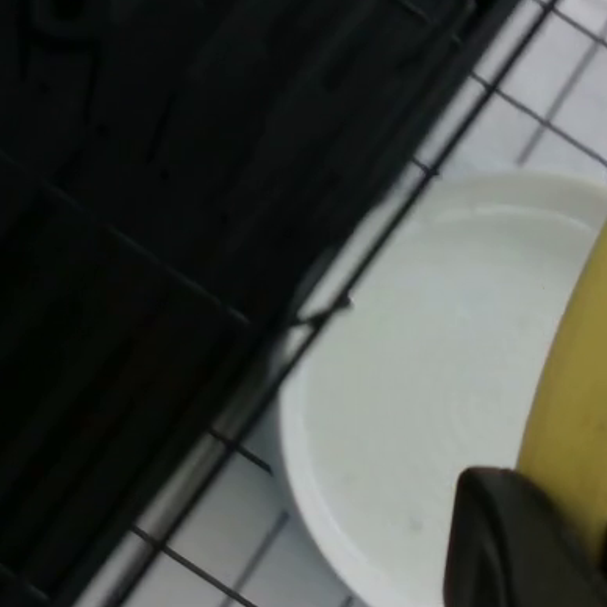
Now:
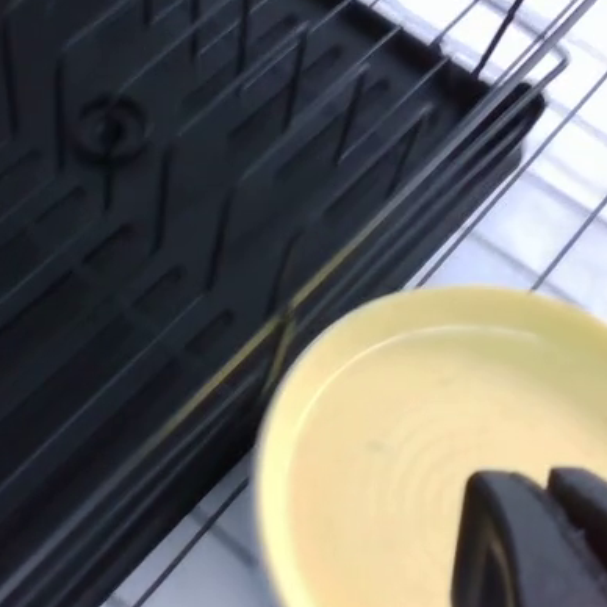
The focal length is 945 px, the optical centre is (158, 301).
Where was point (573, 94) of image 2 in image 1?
out of view
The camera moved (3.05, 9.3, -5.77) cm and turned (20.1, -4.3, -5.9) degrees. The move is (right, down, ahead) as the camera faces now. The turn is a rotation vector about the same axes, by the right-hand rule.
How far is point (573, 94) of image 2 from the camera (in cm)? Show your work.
In image 1: out of view, so can't triangulate
Estimated depth: about 53.3 cm
